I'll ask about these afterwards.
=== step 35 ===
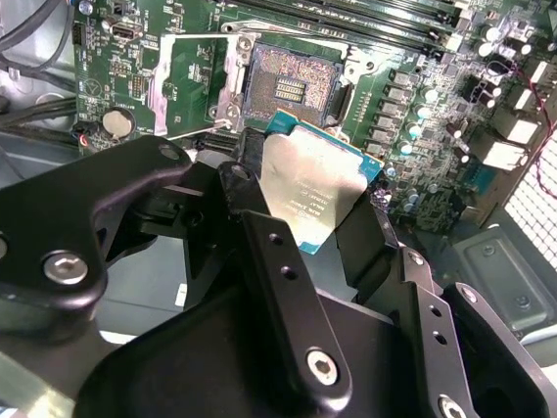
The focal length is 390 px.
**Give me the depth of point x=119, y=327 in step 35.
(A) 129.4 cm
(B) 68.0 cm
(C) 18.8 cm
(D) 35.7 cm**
(C)

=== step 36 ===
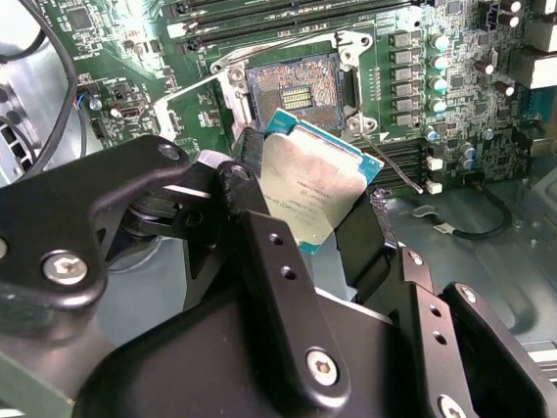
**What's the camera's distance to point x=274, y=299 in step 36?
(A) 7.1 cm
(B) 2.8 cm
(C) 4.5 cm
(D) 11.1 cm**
(A)

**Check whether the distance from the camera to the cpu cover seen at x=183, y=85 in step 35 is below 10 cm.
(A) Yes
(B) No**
(B)

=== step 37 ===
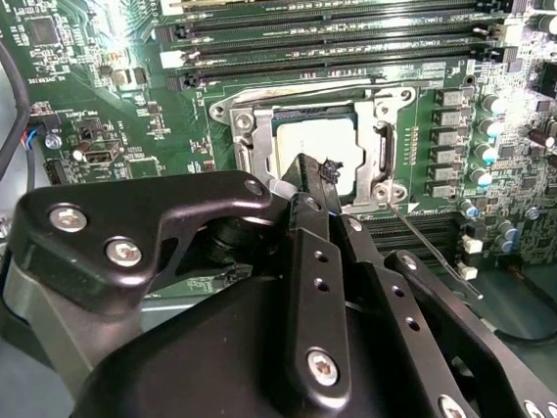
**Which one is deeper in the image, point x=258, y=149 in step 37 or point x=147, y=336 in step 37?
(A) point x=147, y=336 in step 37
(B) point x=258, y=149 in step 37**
(B)

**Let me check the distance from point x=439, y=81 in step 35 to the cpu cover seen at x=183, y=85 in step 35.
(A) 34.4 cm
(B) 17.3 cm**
(B)

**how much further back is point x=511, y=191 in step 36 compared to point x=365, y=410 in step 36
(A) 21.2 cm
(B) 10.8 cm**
(A)

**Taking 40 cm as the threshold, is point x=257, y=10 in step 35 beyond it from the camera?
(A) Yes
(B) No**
(B)

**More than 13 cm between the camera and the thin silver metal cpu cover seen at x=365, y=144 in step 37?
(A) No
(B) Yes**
(B)

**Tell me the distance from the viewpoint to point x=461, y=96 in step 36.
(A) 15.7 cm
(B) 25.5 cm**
(B)

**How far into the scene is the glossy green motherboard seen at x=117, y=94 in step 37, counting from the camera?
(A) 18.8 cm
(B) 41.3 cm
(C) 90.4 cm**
(A)

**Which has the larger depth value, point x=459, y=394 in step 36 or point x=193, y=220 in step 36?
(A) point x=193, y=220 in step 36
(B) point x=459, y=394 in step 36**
(A)

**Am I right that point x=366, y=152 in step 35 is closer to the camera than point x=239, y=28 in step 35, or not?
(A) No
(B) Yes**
(A)

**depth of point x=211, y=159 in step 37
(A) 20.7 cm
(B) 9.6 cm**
(A)

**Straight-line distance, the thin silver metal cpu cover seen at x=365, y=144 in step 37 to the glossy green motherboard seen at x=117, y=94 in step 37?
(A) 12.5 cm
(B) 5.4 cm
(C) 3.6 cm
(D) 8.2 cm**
(A)

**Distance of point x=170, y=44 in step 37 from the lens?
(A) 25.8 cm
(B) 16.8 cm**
(B)

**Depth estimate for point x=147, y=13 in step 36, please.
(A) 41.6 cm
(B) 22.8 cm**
(B)

